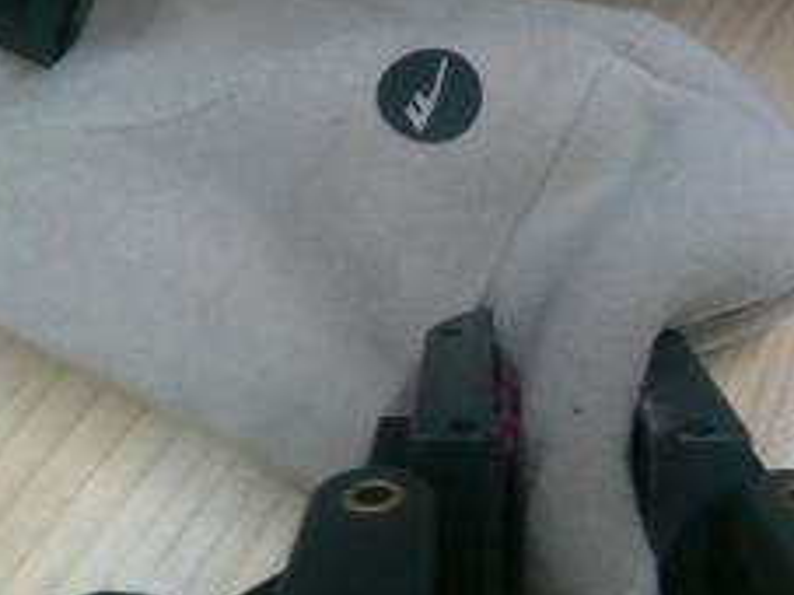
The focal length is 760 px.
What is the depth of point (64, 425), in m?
0.130
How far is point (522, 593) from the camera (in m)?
0.086
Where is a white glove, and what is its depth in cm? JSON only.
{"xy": [169, 201], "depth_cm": 13.1}
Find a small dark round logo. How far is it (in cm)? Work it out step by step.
Position in the image: (431, 82)
Edges: (379, 96), (480, 96)
Size in pixels = 480 - 379 = 101 px
Physical size ≈ 1.8 cm
Distance = focal length × physical size / size in pixels = 760 × 1.8 / 101 = 13.5 cm
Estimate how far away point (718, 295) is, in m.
0.096
